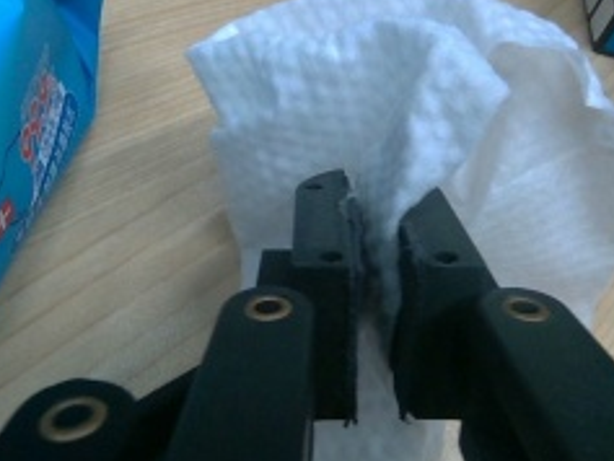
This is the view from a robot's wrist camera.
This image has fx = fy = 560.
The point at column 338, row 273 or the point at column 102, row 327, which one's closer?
the point at column 338, row 273
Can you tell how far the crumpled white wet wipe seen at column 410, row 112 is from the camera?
around 90 millimetres
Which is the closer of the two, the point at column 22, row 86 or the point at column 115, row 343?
the point at column 22, row 86
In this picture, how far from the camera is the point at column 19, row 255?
around 122 millimetres
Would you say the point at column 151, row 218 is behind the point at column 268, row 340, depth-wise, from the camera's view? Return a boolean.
true
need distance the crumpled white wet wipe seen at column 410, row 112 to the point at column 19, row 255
around 88 millimetres
